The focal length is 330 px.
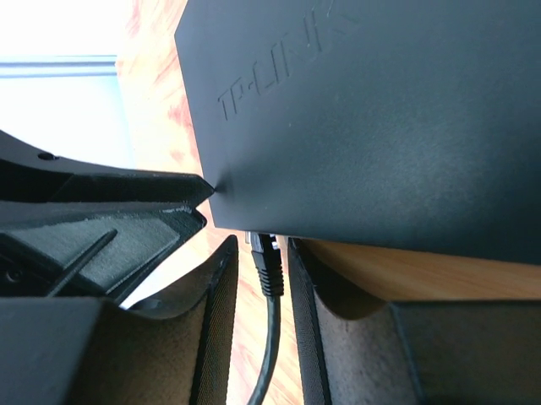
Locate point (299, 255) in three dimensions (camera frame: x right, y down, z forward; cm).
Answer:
(1.2, 1.9, 11.5)

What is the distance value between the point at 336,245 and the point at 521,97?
88mm

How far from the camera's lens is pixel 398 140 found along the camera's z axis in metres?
0.060

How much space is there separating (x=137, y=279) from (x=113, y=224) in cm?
2.9

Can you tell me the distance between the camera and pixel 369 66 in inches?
2.36

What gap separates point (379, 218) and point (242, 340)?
0.213 meters

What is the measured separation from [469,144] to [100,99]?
68.6cm

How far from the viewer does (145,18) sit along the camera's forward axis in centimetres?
31.4

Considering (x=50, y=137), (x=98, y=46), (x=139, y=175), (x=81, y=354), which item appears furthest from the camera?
(x=50, y=137)

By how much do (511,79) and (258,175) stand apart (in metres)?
0.078

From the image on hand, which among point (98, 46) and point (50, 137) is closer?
point (98, 46)

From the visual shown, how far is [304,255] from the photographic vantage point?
0.116 metres

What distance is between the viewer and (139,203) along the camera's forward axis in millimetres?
130

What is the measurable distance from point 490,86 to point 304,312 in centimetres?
6.6

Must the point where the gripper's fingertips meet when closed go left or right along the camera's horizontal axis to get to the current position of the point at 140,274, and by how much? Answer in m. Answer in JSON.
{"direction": "left", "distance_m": 0.053}

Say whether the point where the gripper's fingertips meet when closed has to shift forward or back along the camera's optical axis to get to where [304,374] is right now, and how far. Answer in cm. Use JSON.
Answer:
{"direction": "back", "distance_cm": 5.9}

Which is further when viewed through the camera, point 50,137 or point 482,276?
point 50,137

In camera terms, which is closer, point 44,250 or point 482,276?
point 482,276

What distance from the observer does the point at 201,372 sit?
0.214 feet

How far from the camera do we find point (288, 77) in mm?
82

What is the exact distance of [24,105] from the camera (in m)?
0.560

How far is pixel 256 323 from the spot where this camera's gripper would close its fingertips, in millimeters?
91

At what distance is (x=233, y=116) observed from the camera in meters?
0.117

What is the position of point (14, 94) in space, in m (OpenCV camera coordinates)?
(-0.431, -0.183, 0.552)

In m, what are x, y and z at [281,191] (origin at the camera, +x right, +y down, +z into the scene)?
(0.004, -0.003, 0.100)

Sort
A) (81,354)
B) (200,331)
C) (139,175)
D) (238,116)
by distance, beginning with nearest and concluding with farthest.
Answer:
(81,354)
(200,331)
(238,116)
(139,175)

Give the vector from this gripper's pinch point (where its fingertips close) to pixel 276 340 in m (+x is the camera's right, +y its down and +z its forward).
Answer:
(0.006, 0.044, 0.001)
